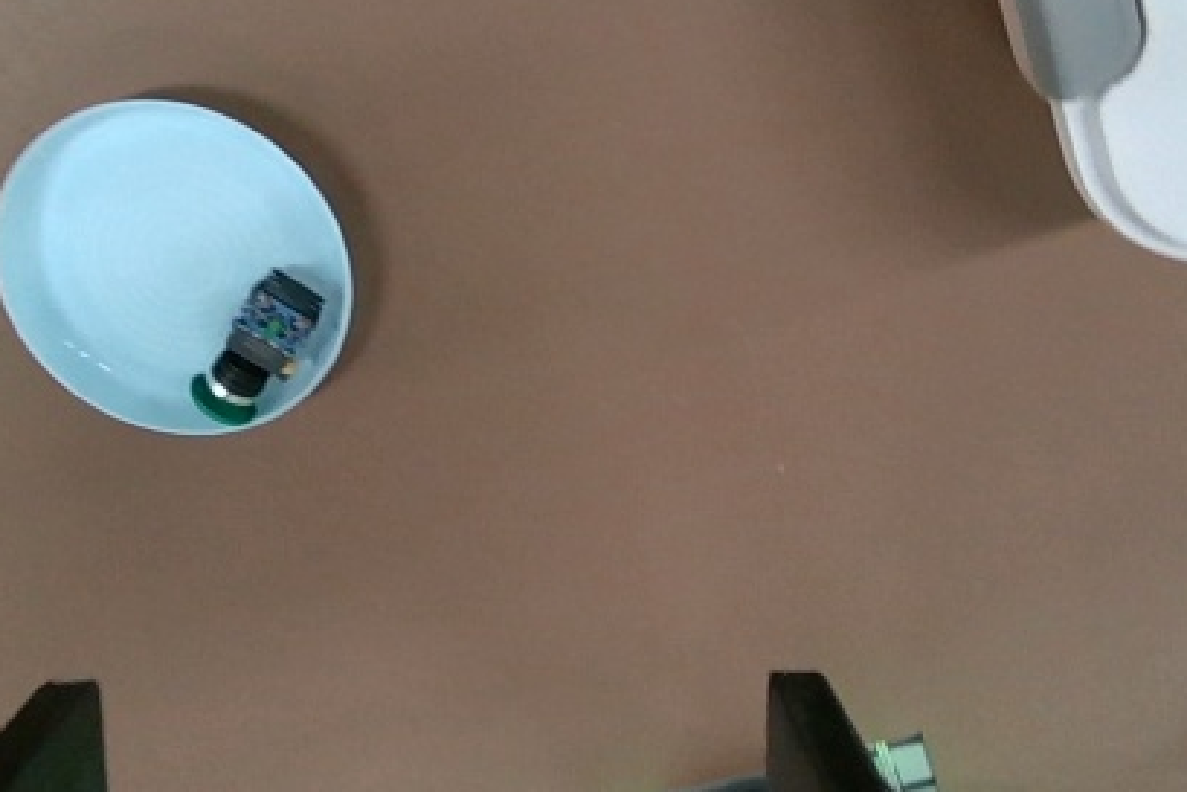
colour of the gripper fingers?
black
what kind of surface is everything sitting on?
a plain brown surface
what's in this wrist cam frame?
A round plate holding a push-button-like part sits on a plain surface, with a pale container at the top right and dark gripper fingers along the bottom edge.
I need the actual distance from the light blue plate at [111, 245] to the green knob at [259, 337], not the on-screen one. Report lengths in metres. Number only.
0.095
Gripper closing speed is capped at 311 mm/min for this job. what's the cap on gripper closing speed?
It's capped at 311 mm/min.
Please work out how wide the light blue plate at [111, 245] is. Report lengths in metres. Number only.
0.186
